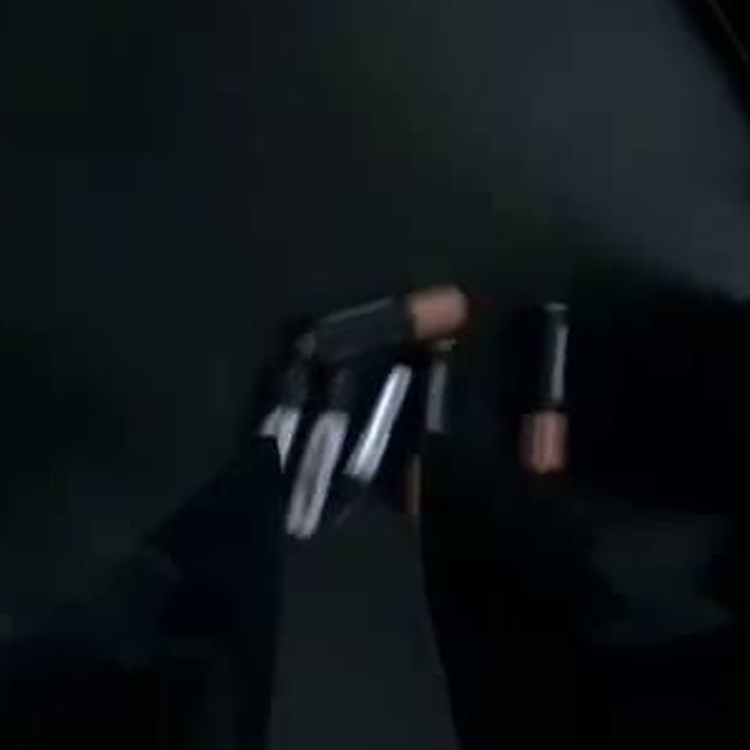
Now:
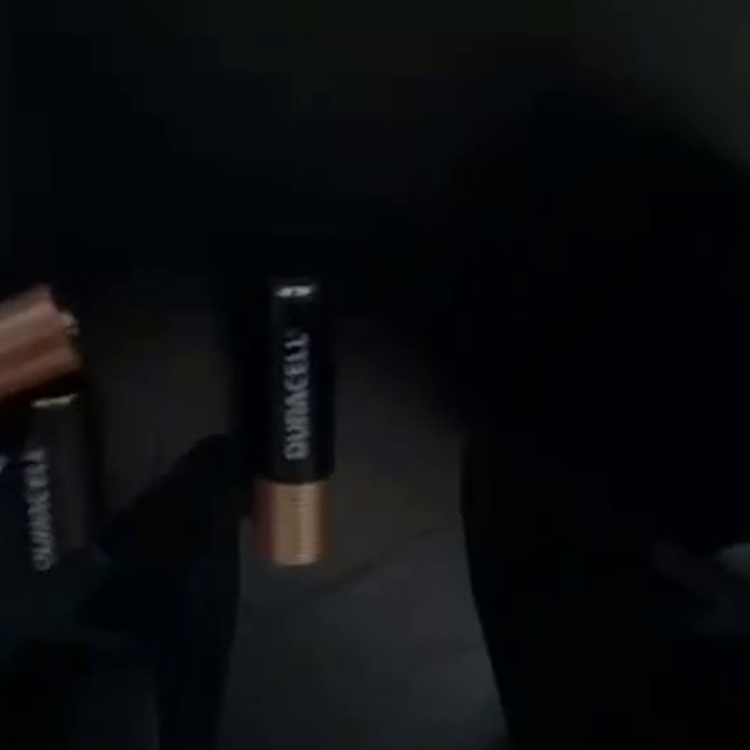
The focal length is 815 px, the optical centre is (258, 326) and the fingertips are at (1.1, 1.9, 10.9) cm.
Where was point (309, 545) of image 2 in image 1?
[554, 455]
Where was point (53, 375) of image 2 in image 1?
[453, 327]
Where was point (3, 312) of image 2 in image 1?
[435, 293]
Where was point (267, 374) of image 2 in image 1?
[539, 355]
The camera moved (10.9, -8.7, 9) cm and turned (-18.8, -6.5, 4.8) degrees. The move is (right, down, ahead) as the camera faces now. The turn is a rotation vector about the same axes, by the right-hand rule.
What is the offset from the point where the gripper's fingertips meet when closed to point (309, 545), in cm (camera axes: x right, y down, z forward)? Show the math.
Same point in image 1: (554, 455)
Lens distortion: small
Without the rotation = (554, 455) rotated by (18.8, 6.5, -4.8) degrees = (666, 154)
Parallax in y = 154 - 545 = -391 px
Pixels from centre = 154 - 326 = -172 px
Depth = (focal length * move down - pixels from centre * move ahead) / parallax = (815 * (-8.7) - (-172) * 9) / (-391) = (-7090.5 - (-1548)) / (-391) = -5542.5 / (-391) = 14.2 cm
Right of the camera = (x - centre x) * depth / focal length = (309 - 258) * 14.2 / 815 = 0.9 cm
Down from the camera = (y - centre y) * depth / focal length = (545 - 326) * 14.2 / 815 = 3.8 cm
Offset = (right, down, depth) - fingertips = (0.9, 3.8, 14.2) - (1.1, 1.9, 10.9) = (-0.2, 1.9, 3.3) cm
Would the fingertips close on that exact spot? no
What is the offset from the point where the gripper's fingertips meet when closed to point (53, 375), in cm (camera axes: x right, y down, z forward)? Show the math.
Same point in image 1: (453, 327)
Lens distortion: small
Without the rotation = (453, 327) rotated by (18.8, 6.5, -4.8) degrees = (557, 22)
Parallax in x = 557 - 53 = 504 px
Pixels from centre = 557 - 258 = 299 px
Depth = (focal length * move right - pixels from centre * move ahead) / parallax = (815 * 10.9 - 299 * 9) / 504 = (8883.5 - 2691) / 504 = 6192.5 / 504 = 12.3 cm
Right of the camera = (x - centre x) * depth / focal length = (53 - 258) * 12.3 / 815 = -3.1 cm
Down from the camera = (y - centre y) * depth / focal length = (375 - 326) * 12.3 / 815 = 0.7 cm
Offset = (right, down, depth) - fingertips = (-3.1, 0.7, 12.3) - (1.1, 1.9, 10.9) = (-4.2, -1.2, 1.4) cm
Would the fingertips close on that exact spot? no
